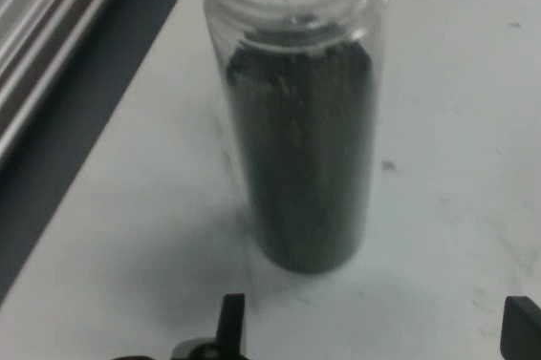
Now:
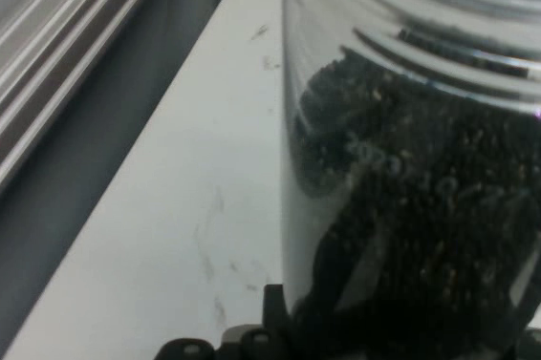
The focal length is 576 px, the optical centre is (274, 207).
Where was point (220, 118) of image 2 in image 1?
hidden
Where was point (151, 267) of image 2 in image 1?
[174, 130]
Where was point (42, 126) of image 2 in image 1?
[82, 33]
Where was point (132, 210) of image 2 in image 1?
[158, 88]
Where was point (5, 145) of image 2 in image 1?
[53, 48]
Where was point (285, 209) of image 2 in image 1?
hidden
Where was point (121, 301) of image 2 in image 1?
[152, 154]
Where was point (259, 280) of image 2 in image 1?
hidden
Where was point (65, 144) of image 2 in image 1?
[102, 50]
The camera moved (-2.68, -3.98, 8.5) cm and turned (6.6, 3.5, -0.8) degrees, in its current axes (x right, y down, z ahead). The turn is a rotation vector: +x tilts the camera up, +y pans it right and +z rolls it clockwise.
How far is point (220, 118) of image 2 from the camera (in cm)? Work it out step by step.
In image 1: hidden, so can't triangulate
Depth by eye ≈ 36.5 cm
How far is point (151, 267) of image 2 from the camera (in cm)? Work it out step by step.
In image 1: (174, 130)
Lens distortion: small
Without the rotation = (174, 130) rotated by (-6.6, -3.5, 0.8) degrees = (139, 195)
Shift in y = 195 - 267 = -72 px
Pixels from centre = 195 - 207 = -12 px
Depth = (focal length · move down - pixels from centre · move ahead) / shift = (576 · (-3.98) - (-12) · 8.5) / (-72) = (-2292.48 - (-102)) / (-72) = -2190.48 / (-72) = 30.4 cm
